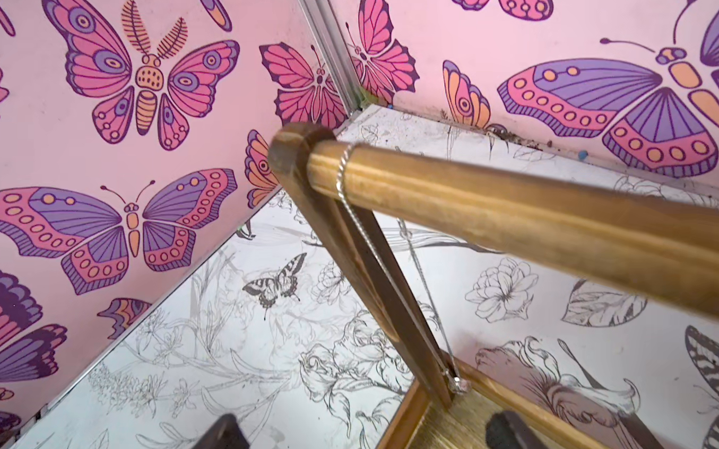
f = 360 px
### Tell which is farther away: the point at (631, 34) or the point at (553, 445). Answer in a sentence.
Of the two, the point at (631, 34) and the point at (553, 445), the farther is the point at (631, 34).

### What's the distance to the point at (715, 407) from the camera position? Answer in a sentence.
Measured from the camera, the point at (715, 407) is 225 mm away.

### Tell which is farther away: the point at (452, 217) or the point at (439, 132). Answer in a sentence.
As for the point at (452, 217) and the point at (439, 132), the farther away is the point at (439, 132).

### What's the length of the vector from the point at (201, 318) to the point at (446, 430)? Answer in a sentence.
The segment joining the point at (201, 318) and the point at (446, 430) has a length of 323 mm.

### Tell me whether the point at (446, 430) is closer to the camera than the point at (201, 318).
Yep

